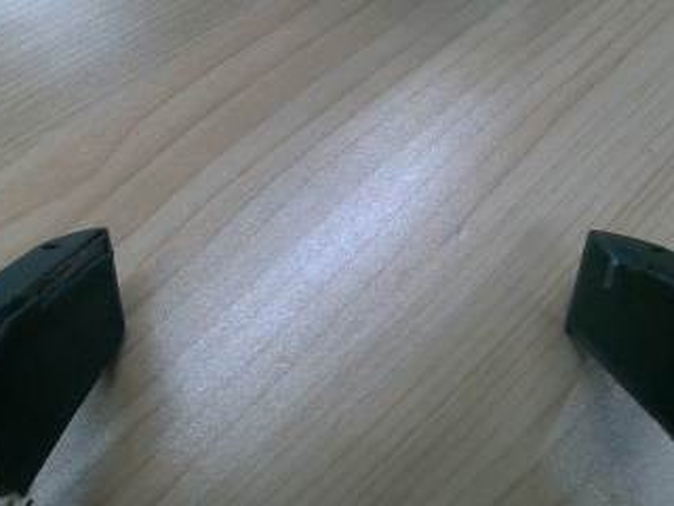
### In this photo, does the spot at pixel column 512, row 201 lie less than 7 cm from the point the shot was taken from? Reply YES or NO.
NO

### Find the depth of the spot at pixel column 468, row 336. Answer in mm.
96 mm

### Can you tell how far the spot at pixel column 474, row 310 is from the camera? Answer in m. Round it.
0.10 m

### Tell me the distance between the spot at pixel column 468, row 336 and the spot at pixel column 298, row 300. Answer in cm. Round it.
4 cm

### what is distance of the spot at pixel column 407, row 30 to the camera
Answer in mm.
130 mm

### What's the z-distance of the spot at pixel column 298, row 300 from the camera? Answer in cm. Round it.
10 cm

